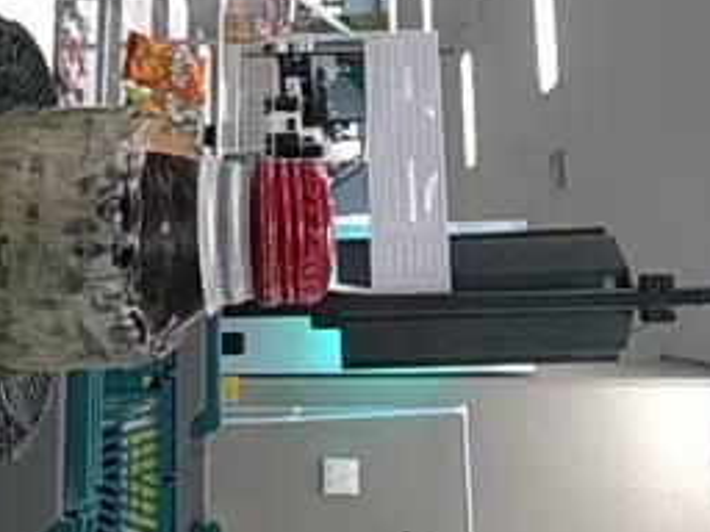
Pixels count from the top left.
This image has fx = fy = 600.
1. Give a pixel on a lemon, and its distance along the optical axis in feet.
lemon not visible
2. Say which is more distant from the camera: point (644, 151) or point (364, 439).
point (644, 151)
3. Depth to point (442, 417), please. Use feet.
7.4
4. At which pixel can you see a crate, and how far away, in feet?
(156, 464), 1.8 feet
